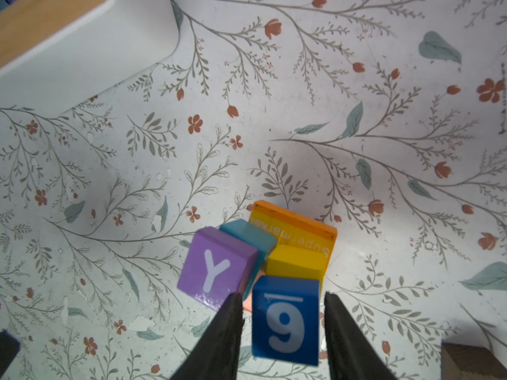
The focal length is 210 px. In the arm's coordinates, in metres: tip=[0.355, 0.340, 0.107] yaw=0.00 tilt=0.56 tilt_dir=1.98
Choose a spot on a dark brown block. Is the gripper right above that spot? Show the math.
Dark brown block: pixel (467, 362)
Where the gripper would land: (281, 305)
Gap right in the picture ≈ 0.109 m
Gap up in the picture ≈ -0.059 m
Picture right, in the arm's axes = (cos(yaw), sin(yaw)) = (cos(0.00), sin(0.00)) = (1.000, 0.000)
Picture up, in the arm's axes = (-sin(yaw), cos(yaw)) = (0.000, 1.000)
Move = gap right × picture right + gap up × picture up = 0.109 × (1.000, 0.000) + (-0.059) × (0.000, 1.000) = (0.109, -0.059) m
Target = tip + move = (0.355, 0.340) + (0.109, -0.059) = (0.464, 0.281) m
Length of the move = √(0.109² + (-0.059)²) = 0.124 m
Lined up (within 0.02 m)? 0.124 ≥ 0.02, so no
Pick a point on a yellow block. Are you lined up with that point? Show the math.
Yellow block: pixel (294, 263)
Where the gripper would land: (281, 305)
Gap right in the picture ≈ 0.003 m
Gap up in the picture ≈ 0.013 m
Picture right, in the arm's axes = (cos(yaw), sin(yaw)) = (cos(0.00), sin(0.00)) = (1.000, 0.000)
Picture up, in the arm's axes = (-sin(yaw), cos(yaw)) = (0.000, 1.000)
Move = gap right × picture right + gap up × picture up = 0.003 × (1.000, 0.000) + 0.013 × (0.000, 1.000) = (0.003, 0.013) m
Target = tip + move = (0.355, 0.340) + (0.003, 0.013) = (0.358, 0.353) m
Length of the move = √(0.003² + 0.013²) = 0.013 m
Lined up (within 0.02 m)? 0.013 < 0.02, so yes
